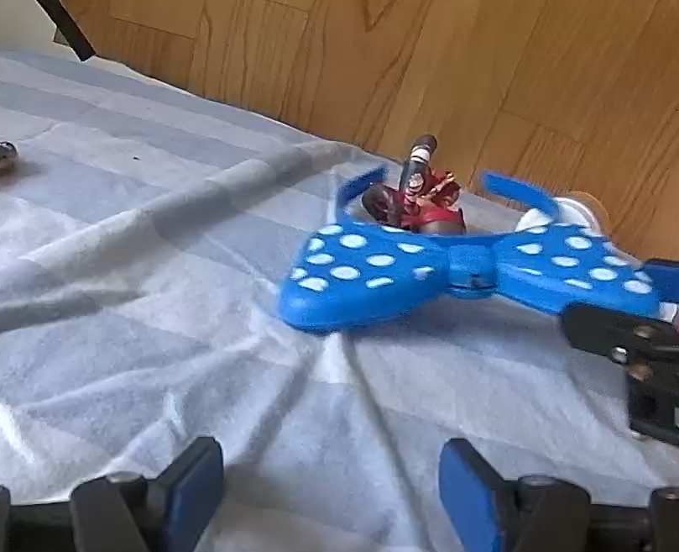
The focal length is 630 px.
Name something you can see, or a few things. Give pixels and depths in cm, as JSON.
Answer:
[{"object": "bed", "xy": [7, 353], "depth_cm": 17.0}]

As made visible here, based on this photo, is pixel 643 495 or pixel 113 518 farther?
pixel 643 495

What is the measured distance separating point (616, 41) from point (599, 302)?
1.134 feet

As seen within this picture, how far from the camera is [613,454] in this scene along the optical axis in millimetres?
220

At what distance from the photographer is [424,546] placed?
0.156 meters

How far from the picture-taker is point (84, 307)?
0.663 ft

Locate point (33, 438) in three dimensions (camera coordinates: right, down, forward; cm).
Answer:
(-8.1, 4.2, 14.7)

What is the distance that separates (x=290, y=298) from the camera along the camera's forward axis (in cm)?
23.3

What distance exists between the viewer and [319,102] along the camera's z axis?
1.679 ft

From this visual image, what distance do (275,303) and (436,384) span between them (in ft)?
0.228

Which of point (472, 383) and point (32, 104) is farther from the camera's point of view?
point (32, 104)

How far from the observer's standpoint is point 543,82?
48.2 centimetres

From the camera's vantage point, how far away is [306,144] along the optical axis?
0.443 meters

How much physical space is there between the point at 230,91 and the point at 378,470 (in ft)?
1.360

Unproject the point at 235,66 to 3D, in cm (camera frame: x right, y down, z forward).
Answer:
(-8.7, -17.8, 50.4)

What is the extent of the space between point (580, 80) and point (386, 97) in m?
0.165

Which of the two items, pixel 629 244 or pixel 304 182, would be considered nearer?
pixel 304 182

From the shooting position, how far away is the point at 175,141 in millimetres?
383
